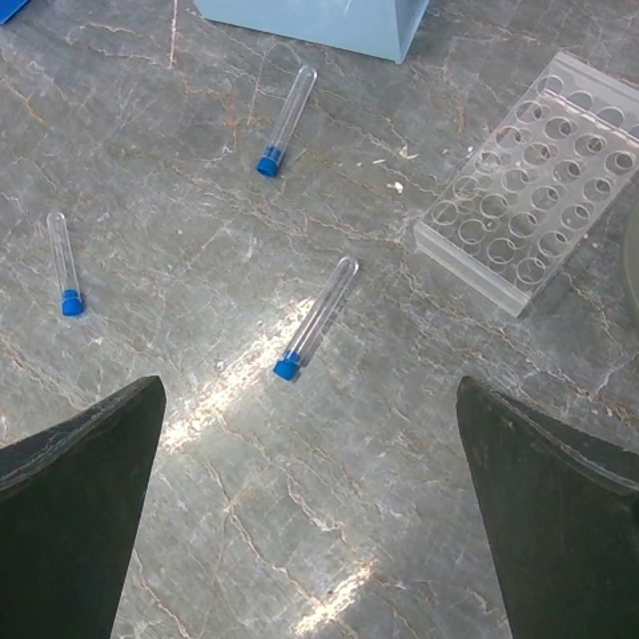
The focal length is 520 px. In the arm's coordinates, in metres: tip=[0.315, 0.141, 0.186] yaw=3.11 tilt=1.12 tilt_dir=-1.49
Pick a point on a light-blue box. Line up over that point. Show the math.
Light-blue box: pixel (373, 27)
Where the gripper would land: (374, 423)
Offset right in the image: about 0.012 m
Offset up in the image: about 0.247 m
Image right, in the arm's axes = (cos(yaw), sin(yaw)) = (cos(3.11), sin(3.11)) = (-1.000, 0.032)
Image up, in the arm's axes = (-sin(yaw), cos(yaw)) = (-0.032, -1.000)
Move = offset right * image right + offset up * image up = 0.012 * (-1.000, 0.032) + 0.247 * (-0.032, -1.000) = (-0.020, -0.247) m
New position = tip + move = (0.315, 0.141) + (-0.020, -0.247) = (0.295, -0.106) m
Length of the move = sqrt((-0.020)^2 + (-0.247)^2) = 0.248 m
Lined up before moving (within 0.02 m)? 0.248 >= 0.02, so no
